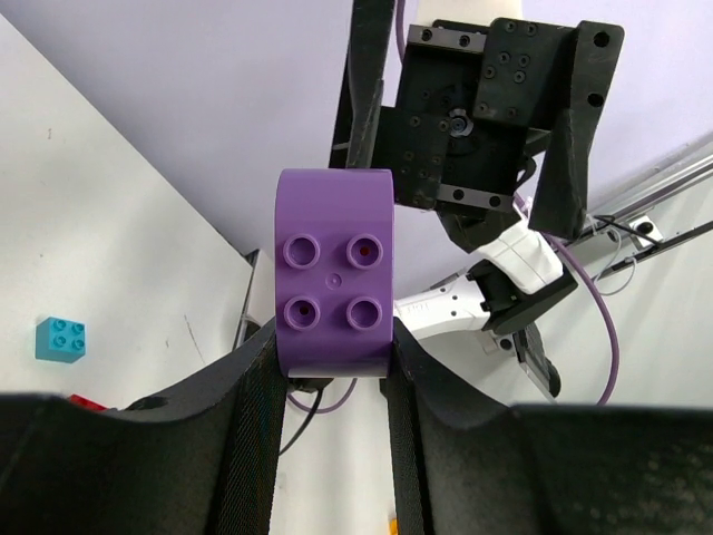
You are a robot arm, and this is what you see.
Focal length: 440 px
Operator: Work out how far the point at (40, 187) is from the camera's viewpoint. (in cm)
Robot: Approx. 45.6 cm
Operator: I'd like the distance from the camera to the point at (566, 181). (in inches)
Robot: Approx. 6.8 in
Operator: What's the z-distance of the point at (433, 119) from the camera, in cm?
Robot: Approx. 22.8 cm
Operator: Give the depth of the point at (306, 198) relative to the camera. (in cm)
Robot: Approx. 11.4 cm
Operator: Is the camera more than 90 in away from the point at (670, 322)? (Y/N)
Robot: N
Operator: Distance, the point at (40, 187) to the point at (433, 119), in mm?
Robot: Approx. 438 mm
